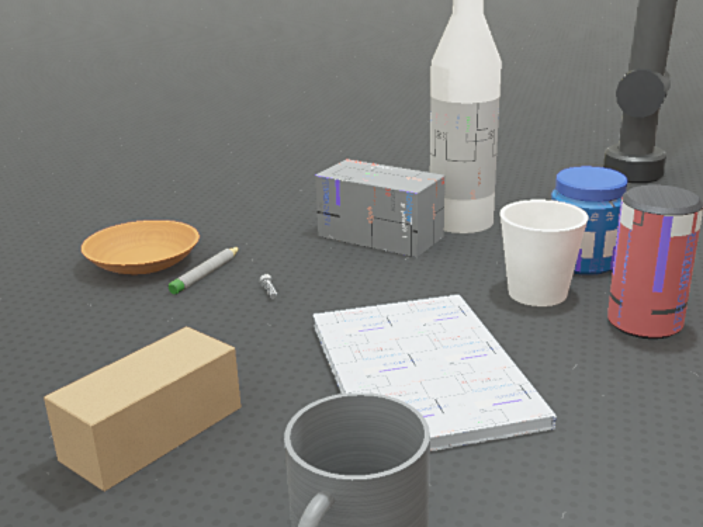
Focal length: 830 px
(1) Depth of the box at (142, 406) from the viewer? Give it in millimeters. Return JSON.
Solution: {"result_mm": 559}
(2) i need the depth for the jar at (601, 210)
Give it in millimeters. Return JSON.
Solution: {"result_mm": 799}
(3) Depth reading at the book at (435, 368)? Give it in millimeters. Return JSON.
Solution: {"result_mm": 657}
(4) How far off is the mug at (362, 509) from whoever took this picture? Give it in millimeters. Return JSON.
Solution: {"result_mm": 442}
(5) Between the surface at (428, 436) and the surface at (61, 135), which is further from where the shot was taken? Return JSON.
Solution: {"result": "surface at (61, 135)"}
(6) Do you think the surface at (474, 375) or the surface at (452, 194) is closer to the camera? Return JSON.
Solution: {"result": "surface at (474, 375)"}
